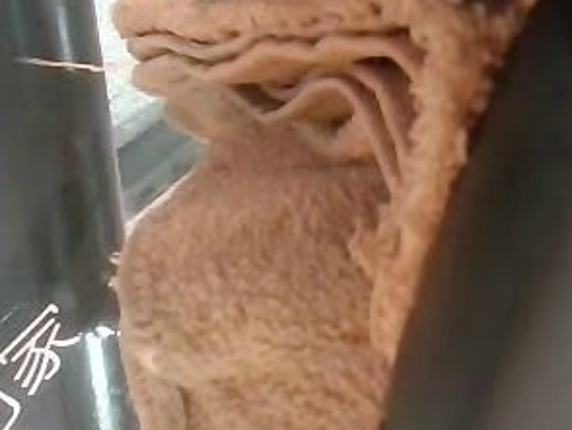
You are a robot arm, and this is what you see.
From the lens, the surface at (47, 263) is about 24.7 cm away.
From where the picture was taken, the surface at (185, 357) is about 9.4 cm away.
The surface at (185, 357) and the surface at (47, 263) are 17.0 cm apart.
